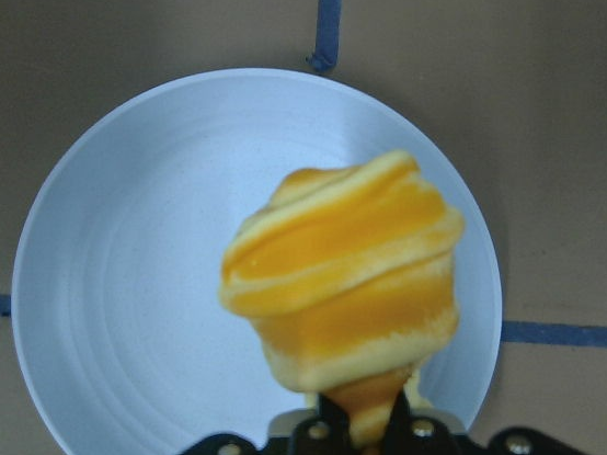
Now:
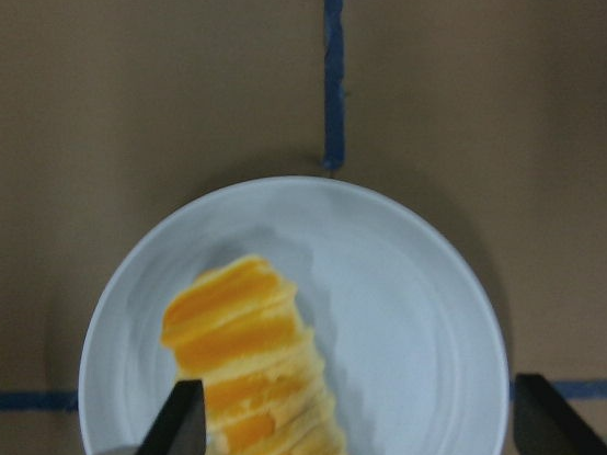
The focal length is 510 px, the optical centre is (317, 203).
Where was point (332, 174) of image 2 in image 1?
[320, 74]
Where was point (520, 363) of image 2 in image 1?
[515, 302]
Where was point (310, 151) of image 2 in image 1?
[299, 48]
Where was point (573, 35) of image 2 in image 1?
out of view
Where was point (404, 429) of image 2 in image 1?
hidden
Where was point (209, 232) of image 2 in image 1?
[176, 126]
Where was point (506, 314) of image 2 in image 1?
[502, 247]
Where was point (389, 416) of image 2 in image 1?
hidden
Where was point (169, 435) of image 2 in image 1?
on the gripper
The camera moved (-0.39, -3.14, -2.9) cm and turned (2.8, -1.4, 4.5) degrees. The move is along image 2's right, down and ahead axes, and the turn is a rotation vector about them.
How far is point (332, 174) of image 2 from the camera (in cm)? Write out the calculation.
Same point in image 1: (320, 74)
Lens distortion: small
Without the rotation = (320, 74) rotated by (-2.8, 1.4, -4.5) degrees = (323, 100)
Disparity in y = 100 − 174 = -74 px
Pixels from centre = 100 − 203 = -103 px
Depth = (focal length × move down − pixels from centre × move ahead) / disparity = (510 × (-3.14) − (-103) × (-2.9)) / (-74) = (-1601.4 − 298.7) / (-74) = -1900.1 / (-74) = 25.7 cm
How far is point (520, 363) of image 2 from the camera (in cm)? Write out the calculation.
Same point in image 1: (515, 302)
Lens distortion: small
Without the rotation = (515, 302) rotated by (-2.8, 1.4, -4.5) degrees = (540, 313)
Disparity in y = 313 − 363 = -50 px
Pixels from centre = 313 − 203 = 110 px
Depth = (focal length × move down − pixels from centre × move ahead) / disparity = (510 × (-3.14) − 110 × (-2.9)) / (-50) = (-1601.4 − (-319)) / (-50) = -1282.4 / (-50) = 25.6 cm
